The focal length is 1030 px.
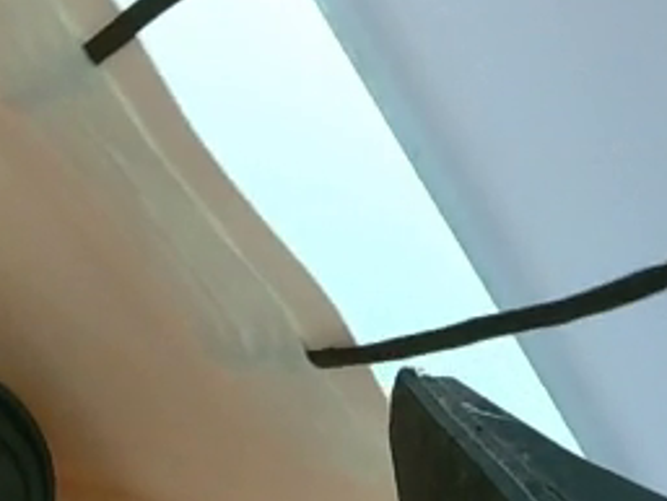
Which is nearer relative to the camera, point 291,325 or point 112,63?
point 112,63

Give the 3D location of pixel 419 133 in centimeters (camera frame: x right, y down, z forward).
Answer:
(4.8, -6.7, 59.8)

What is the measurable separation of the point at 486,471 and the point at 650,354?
52.7 centimetres

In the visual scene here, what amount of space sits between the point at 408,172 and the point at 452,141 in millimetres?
32

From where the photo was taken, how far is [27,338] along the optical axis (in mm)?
306

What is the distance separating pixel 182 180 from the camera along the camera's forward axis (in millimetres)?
195

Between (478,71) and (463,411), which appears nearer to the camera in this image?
(463,411)

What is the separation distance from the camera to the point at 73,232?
0.24 meters

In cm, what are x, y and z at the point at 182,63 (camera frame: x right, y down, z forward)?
(-7.5, -9.3, 50.2)

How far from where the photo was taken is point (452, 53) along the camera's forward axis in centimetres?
55.8

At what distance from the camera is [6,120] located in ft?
0.73

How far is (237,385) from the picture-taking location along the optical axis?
9.23 inches

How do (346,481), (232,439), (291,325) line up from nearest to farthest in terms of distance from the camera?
(291,325) → (346,481) → (232,439)

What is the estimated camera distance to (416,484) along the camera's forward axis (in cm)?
13.6

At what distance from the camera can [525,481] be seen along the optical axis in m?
0.10

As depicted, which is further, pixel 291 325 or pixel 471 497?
pixel 291 325

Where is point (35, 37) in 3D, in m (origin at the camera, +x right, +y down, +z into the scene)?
(-0.058, -0.041, 0.192)

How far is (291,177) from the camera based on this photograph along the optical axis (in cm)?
53.8

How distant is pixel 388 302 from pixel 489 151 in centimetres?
10.2

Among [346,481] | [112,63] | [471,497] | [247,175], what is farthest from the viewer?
[247,175]

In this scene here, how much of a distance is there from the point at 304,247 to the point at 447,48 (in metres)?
0.13

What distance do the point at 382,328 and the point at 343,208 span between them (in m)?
0.07

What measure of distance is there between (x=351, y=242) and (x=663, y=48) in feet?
0.59
